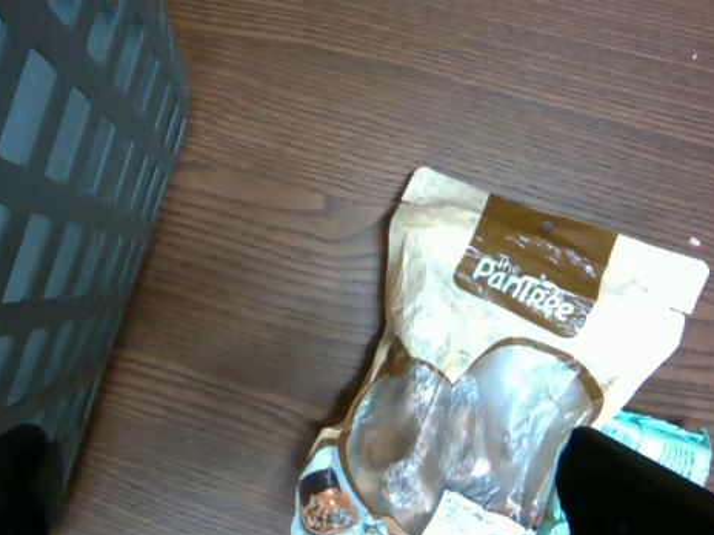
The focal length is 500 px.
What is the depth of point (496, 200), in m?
0.286
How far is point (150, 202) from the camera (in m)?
0.268
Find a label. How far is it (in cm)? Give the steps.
Pixel: (534, 260)
Endpoints: (474, 233), (597, 289)
Apparent size = sqrt((597 - 474)^2 + (289 - 233)^2) = 135 px
True size: about 6.9 cm
Depth = focal length * true size / apparent size = 500 * 6.9 / 135 = 25.6 cm
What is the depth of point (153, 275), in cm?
30.5
